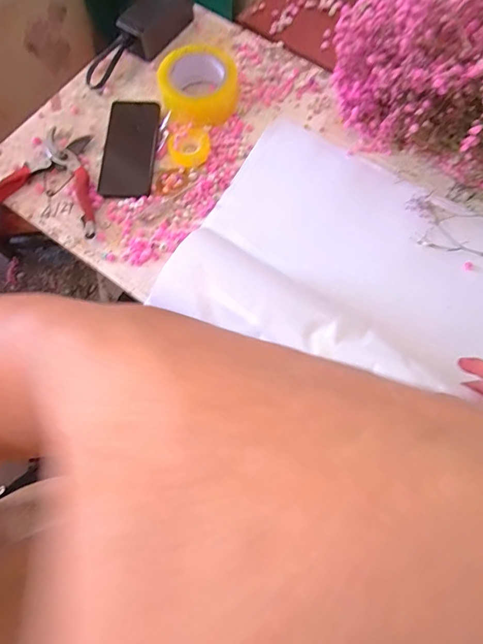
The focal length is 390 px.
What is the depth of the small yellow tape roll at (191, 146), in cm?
55.7
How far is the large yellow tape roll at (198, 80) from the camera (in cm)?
57.7
